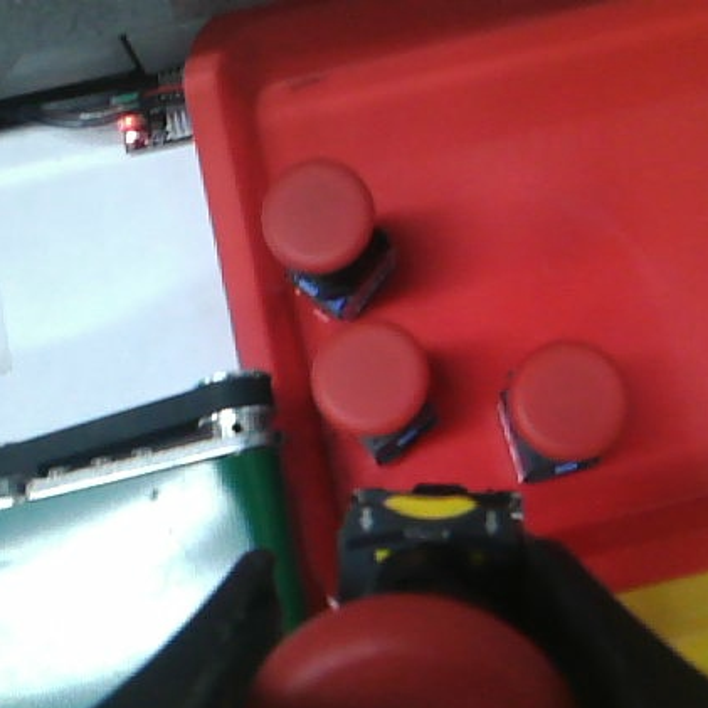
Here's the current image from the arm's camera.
Out of the red tray and the red cap @ (320, 206), closest to the camera is the red cap.
